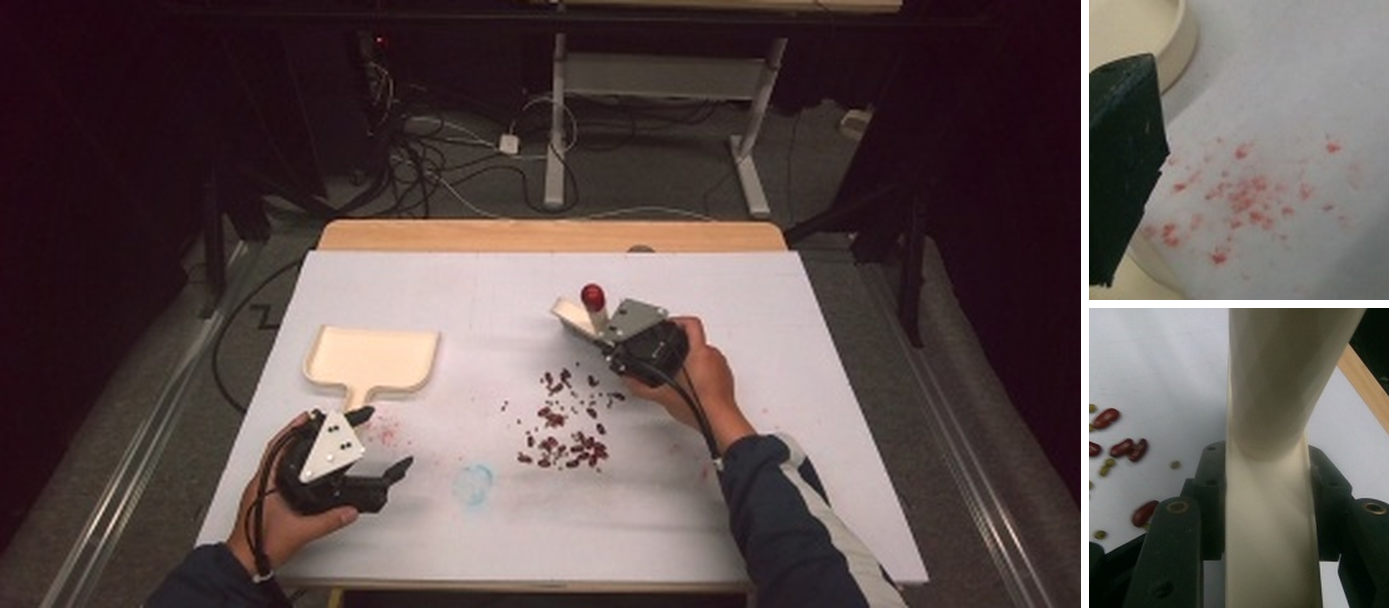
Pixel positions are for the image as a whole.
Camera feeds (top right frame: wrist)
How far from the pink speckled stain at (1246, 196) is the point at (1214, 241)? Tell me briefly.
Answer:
distance from the point at (1214, 241) to the pink speckled stain at (1246, 196) is roughly 0.018 meters
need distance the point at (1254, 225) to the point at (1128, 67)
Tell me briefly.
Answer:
From the point at (1254, 225) to the point at (1128, 67) it is 0.072 meters.
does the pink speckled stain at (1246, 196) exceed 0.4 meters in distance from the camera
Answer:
no
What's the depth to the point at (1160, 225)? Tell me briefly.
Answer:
From the lens, the point at (1160, 225) is about 0.165 meters away.
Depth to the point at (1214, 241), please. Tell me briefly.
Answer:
The distance from the camera to the point at (1214, 241) is 0.155 meters.
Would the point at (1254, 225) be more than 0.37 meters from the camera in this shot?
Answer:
no
